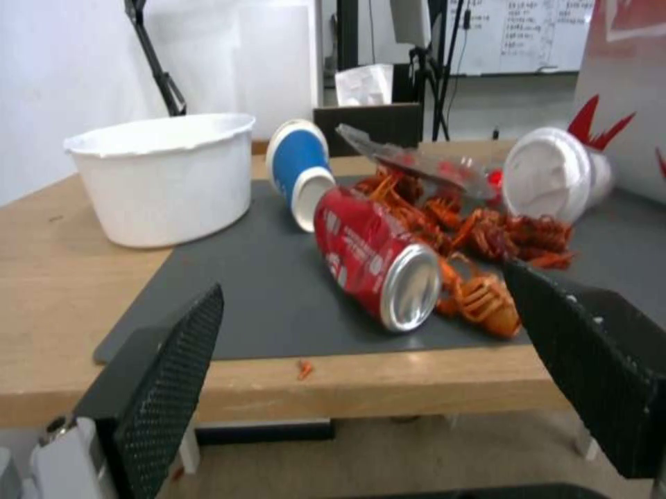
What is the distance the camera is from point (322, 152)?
0.443 meters

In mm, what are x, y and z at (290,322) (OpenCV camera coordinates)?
(-34, 43, 278)

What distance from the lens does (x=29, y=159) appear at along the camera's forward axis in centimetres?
83.0

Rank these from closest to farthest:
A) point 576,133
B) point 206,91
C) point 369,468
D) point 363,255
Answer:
1. point 363,255
2. point 576,133
3. point 206,91
4. point 369,468

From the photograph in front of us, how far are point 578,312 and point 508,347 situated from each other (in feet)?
0.578

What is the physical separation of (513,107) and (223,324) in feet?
10.259

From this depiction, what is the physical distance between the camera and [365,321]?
0.274 m

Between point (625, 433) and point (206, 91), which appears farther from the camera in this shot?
point (206, 91)

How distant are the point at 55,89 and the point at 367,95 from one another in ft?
2.391

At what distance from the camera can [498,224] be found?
0.358 metres

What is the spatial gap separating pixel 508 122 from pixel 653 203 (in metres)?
2.721

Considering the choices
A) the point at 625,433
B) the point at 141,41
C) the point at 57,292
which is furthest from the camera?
the point at 141,41

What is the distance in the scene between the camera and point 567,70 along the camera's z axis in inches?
99.82

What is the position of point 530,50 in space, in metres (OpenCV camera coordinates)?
(1.482, -1.133, 2.476)

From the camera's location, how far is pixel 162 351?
3.26 inches

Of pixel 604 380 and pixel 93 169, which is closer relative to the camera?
pixel 604 380

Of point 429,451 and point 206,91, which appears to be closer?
point 206,91

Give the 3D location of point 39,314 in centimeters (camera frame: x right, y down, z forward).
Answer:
(-26.4, 4.2, 30.2)

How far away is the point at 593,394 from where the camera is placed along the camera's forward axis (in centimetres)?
7.9

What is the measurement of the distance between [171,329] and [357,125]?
0.670 meters

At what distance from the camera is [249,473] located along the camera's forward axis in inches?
42.85

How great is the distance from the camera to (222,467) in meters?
1.109

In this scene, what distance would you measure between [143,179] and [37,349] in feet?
0.495
